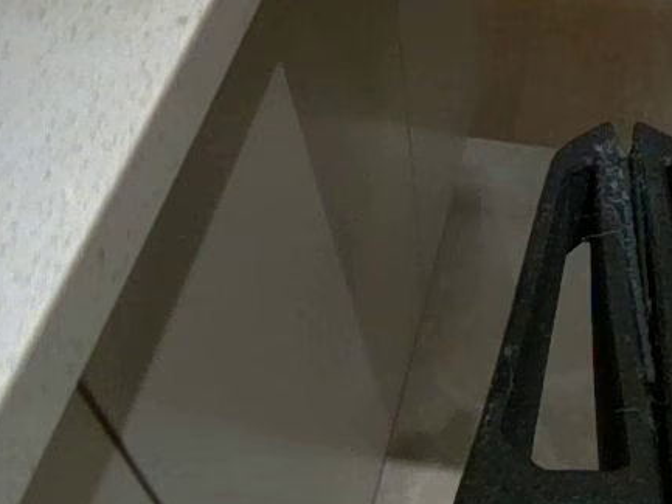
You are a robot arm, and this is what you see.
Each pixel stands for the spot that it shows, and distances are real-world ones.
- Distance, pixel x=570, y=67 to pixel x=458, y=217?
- Roughly 0.38 m in a straight line.
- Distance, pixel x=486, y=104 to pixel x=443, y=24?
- Roughly 0.52 m in a straight line.
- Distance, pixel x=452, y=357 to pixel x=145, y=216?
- Roughly 0.96 m in a straight line.
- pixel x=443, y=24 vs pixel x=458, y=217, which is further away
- I'd go with pixel x=458, y=217.
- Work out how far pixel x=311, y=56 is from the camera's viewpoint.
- I'd say 0.66 m.
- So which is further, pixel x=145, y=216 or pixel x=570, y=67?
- Looks like pixel x=570, y=67.
